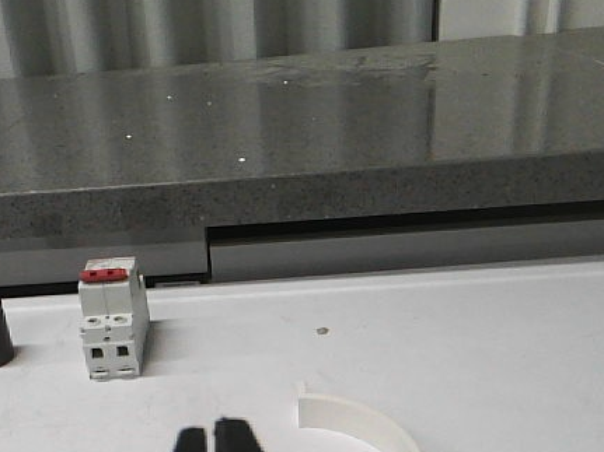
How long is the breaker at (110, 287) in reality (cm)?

8.3 centimetres

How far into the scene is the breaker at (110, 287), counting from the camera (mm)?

463 millimetres

